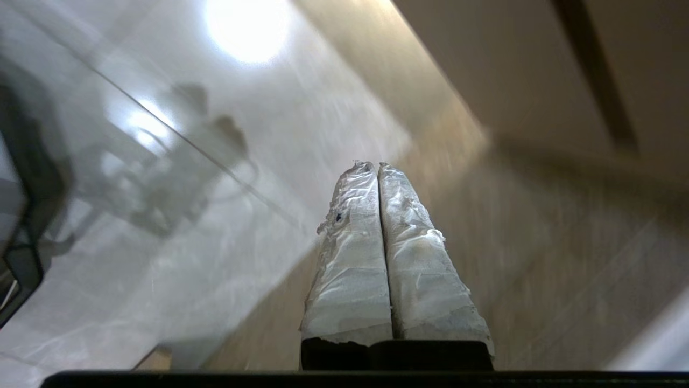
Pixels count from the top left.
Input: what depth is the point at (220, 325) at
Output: around 845 mm
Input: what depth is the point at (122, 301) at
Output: around 742 mm
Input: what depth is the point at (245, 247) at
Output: around 723 mm
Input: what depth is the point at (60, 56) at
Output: around 510 mm
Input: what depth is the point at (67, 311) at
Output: around 711 mm
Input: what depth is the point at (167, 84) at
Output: around 566 mm
